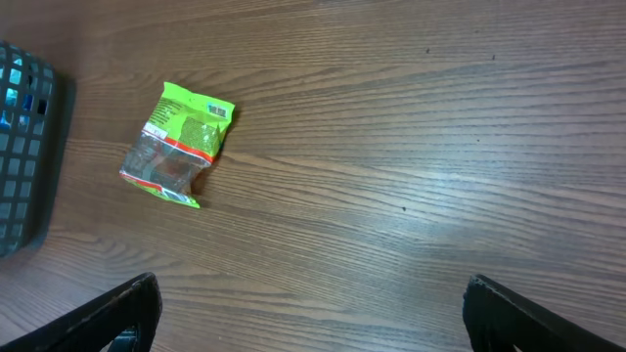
**Find the left/right offset of the green packet relative to the tips of the gripper. Report lengths in cm. Roughly is fine.**
left by 19

**please estimate depth for the green packet
Report lengths in cm. Roughly is fine.**
44

